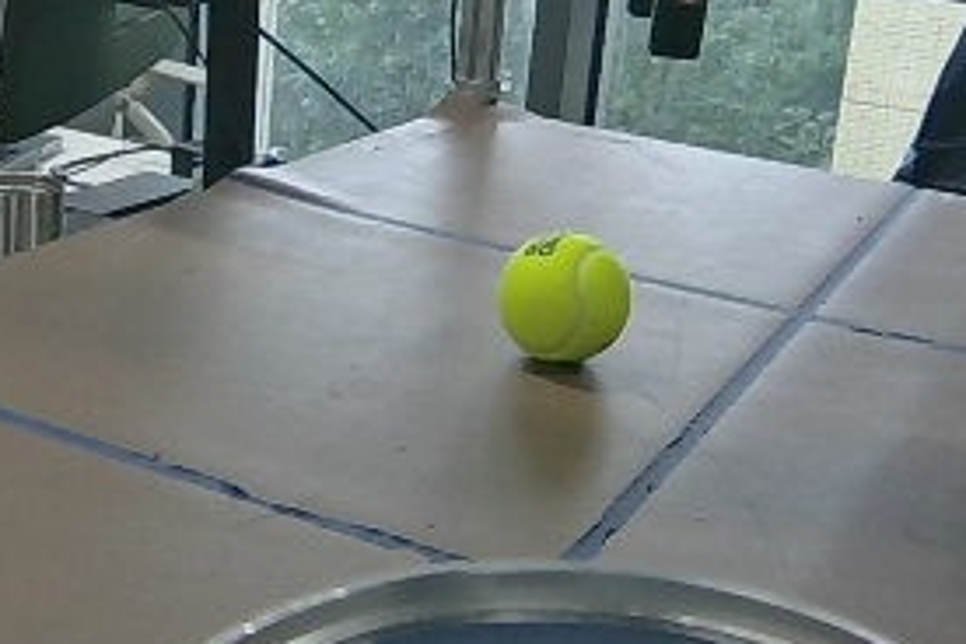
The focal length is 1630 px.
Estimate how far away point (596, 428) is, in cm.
74.9
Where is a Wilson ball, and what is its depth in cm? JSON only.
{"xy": [561, 295], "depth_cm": 79.7}
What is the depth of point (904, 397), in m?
0.83
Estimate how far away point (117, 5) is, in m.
1.22
